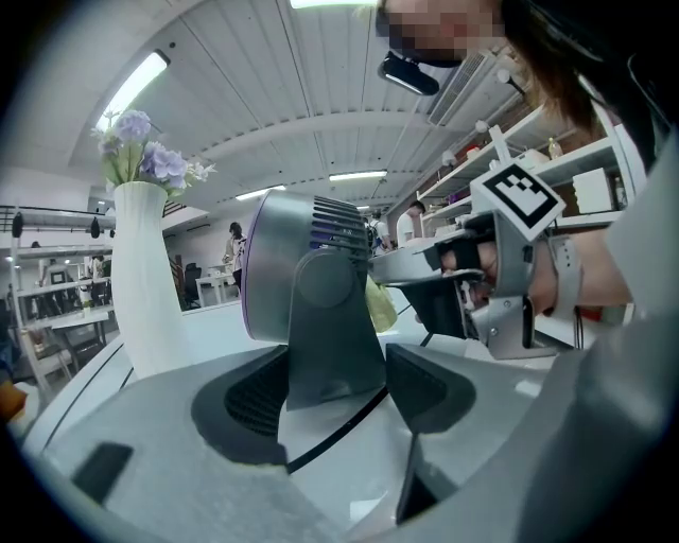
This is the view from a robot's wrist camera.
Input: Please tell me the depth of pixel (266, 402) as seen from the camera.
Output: Its depth is about 6cm.
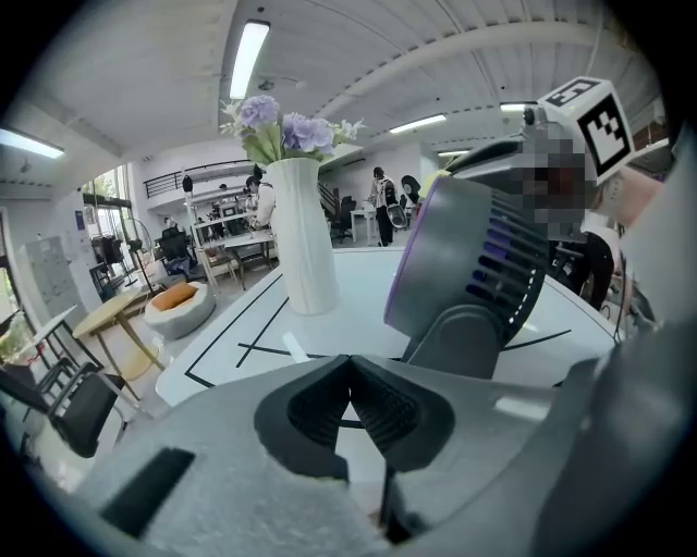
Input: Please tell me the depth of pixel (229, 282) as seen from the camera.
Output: Its depth is about 237cm.
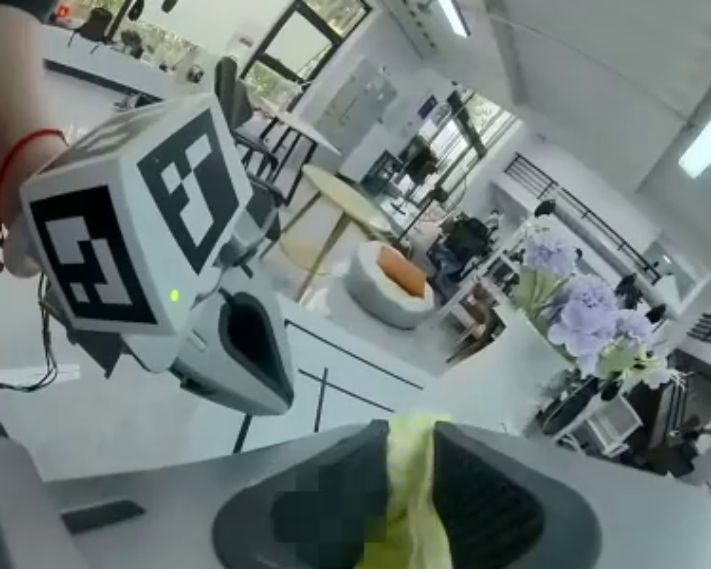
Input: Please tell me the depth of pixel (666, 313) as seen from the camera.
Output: Its depth is about 185cm.
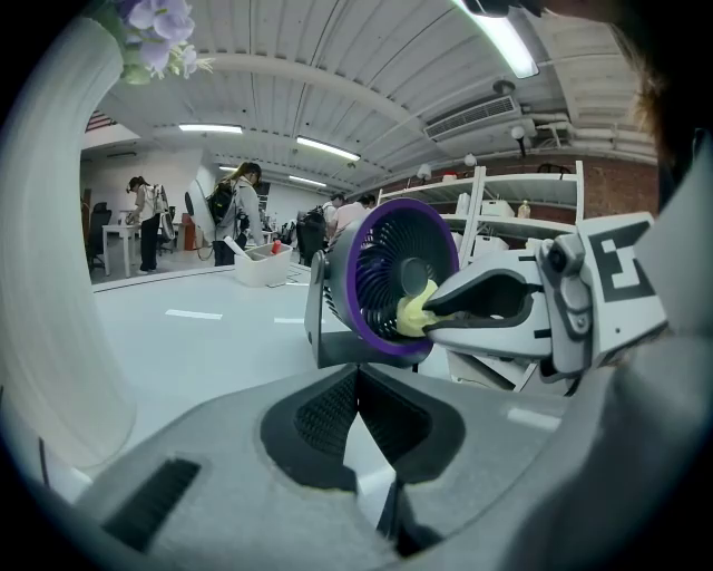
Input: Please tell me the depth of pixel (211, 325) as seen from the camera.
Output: Its depth is about 19cm.
